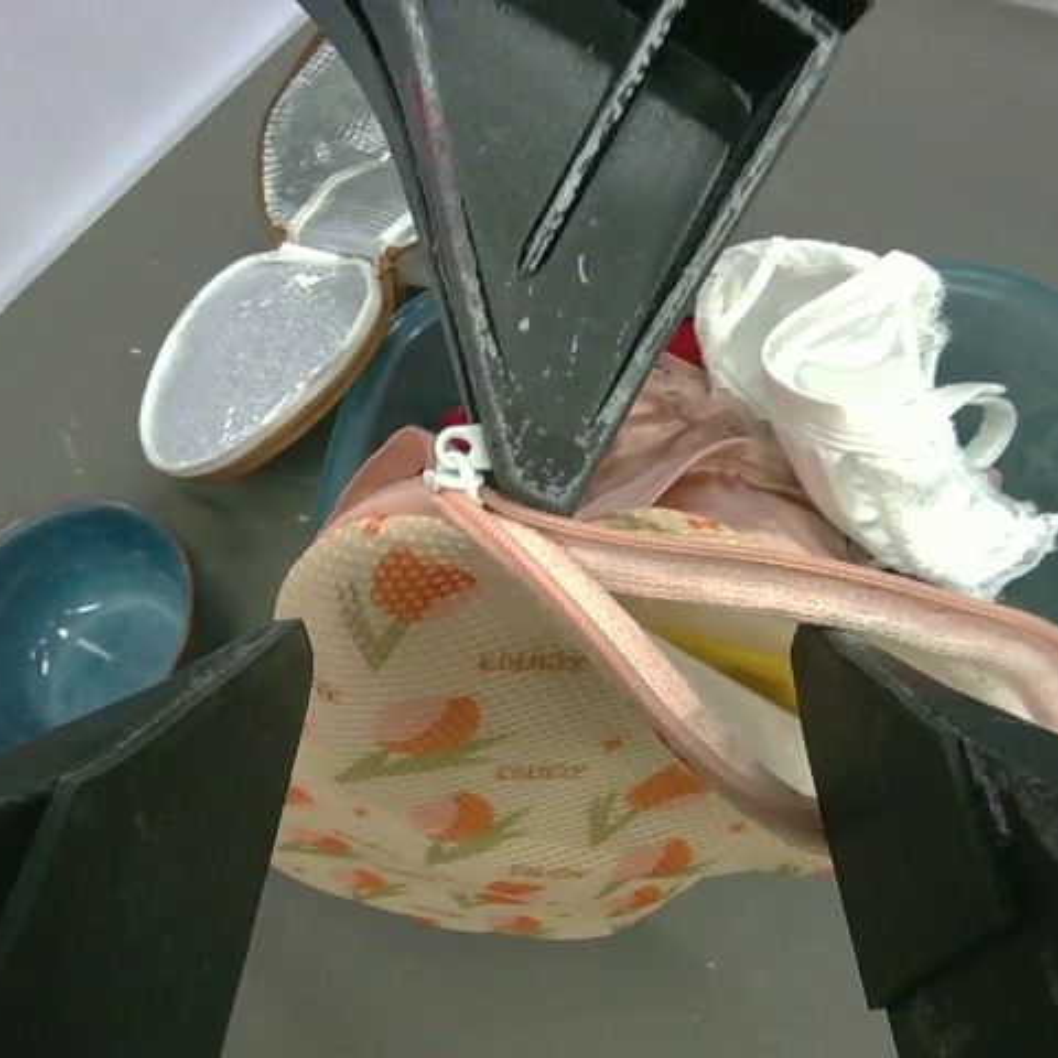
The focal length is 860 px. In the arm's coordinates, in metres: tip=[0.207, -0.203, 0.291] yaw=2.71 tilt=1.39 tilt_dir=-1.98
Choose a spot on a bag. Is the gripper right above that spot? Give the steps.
Bag: at (556, 737)
Where the gripper would land: (545, 641)
Offset right in the picture ≈ -0.003 m
Offset up in the picture ≈ -0.008 m
Picture right, in the arm's axes = (cos(yaw), sin(yaw)) = (cos(2.71), sin(2.71)) = (-0.908, 0.418)
Picture up, in the arm's axes = (-sin(yaw), cos(yaw)) = (-0.418, -0.908)
Move = offset right × picture right + offset up × picture up = -0.003 × (-0.908, 0.418) + (-0.008) × (-0.418, -0.908) = (0.006, 0.006) m
New position = tip + move = (0.207, -0.203) + (0.006, 0.006) = (0.213, -0.197) m
Length of the move = √(0.006² + 0.006²) = 0.008 m
Lined up (within 0.02 m)? 0.008 < 0.02, so yes
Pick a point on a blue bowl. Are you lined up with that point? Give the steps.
Blue bowl: at (67, 616)
Where the gripper would land: (545, 641)
Offset right in the picture ≈ -0.293 m
Offset up in the picture ≈ 0.126 m
Picture right, in the arm's axes = (cos(yaw), sin(yaw)) = (cos(2.71), sin(2.71)) = (-0.908, 0.418)
Picture up, in the arm's axes = (-sin(yaw), cos(yaw)) = (-0.418, -0.908)
Move = offset right × picture right + offset up × picture up = -0.293 × (-0.908, 0.418) + 0.126 × (-0.418, -0.908) = (0.213, -0.237) m
New position = tip + move = (0.207, -0.203) + (0.213, -0.237) = (0.420, -0.440) m
Length of the move = √(0.213² + (-0.237)²) = 0.319 m
Lined up (within 0.02 m)? 0.319 ≥ 0.02, so no
